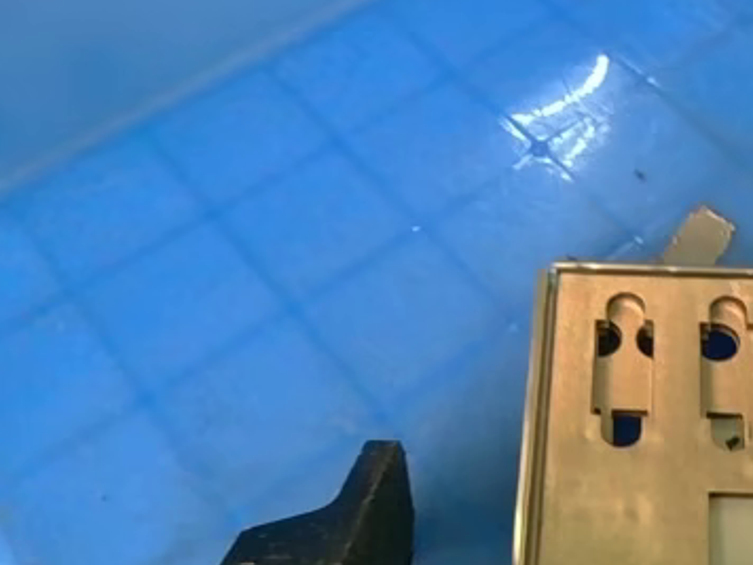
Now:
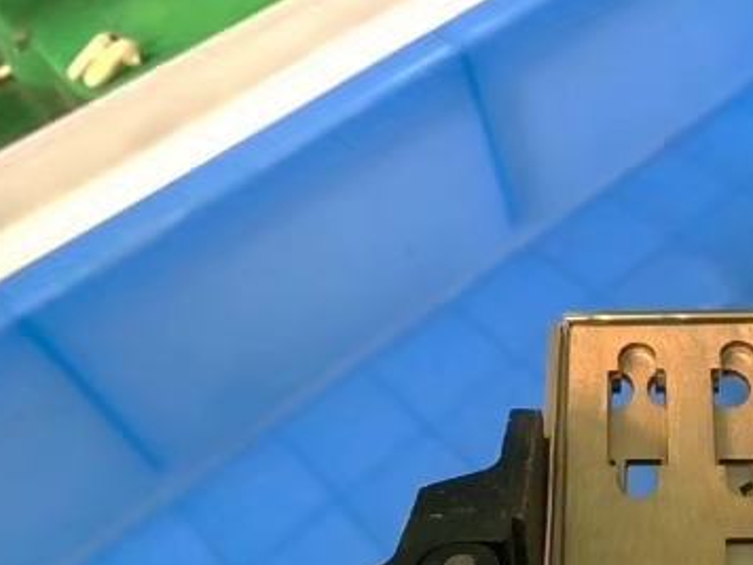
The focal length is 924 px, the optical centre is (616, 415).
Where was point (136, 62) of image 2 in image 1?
out of view
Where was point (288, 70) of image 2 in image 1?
out of view
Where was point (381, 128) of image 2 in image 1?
out of view
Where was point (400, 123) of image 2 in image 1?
out of view
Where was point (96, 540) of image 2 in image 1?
out of view
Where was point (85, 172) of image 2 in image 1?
out of view
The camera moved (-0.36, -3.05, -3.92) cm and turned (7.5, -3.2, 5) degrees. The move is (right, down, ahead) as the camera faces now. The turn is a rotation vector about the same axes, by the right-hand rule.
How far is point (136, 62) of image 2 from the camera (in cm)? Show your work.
Match in image 1: out of view, so can't triangulate
Depth ~ 186.9 cm
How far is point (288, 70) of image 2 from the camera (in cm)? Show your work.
Match in image 1: out of view, so can't triangulate
Depth ~ 33.1 cm
